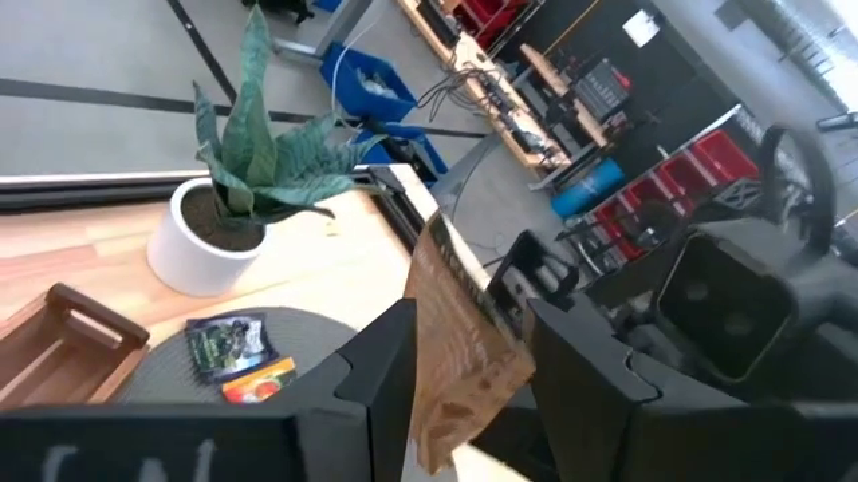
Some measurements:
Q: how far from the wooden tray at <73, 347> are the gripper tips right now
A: about 14.1 in
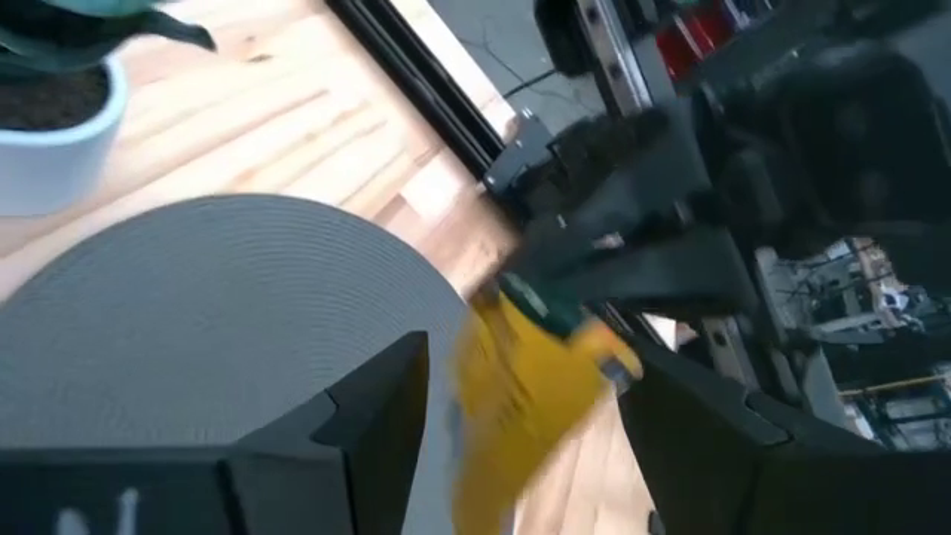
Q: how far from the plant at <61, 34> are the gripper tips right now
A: about 8.3 in
